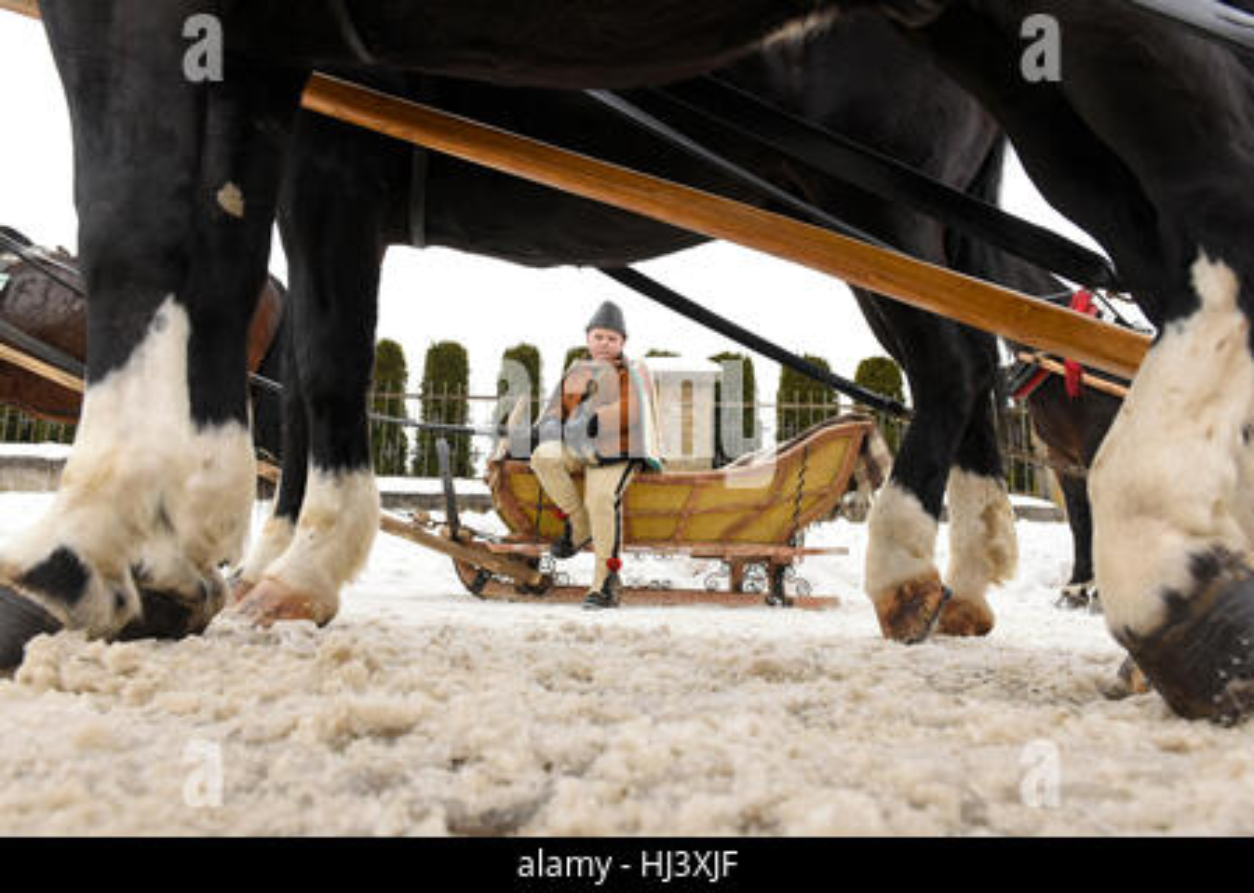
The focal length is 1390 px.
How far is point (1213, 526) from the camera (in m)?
1.590
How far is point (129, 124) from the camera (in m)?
1.709
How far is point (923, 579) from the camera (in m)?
2.670
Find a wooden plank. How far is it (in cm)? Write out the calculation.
Location: (741, 227)
Edges: (305, 93), (1143, 353)
Span in the image = √((1143 - 305)² + (353 - 93)²) = 877 px
True span ≈ 130.0 cm
Distance from the camera = focal length × true span / span in the image = 1390 × 130.0 / 877 = 206.0 cm
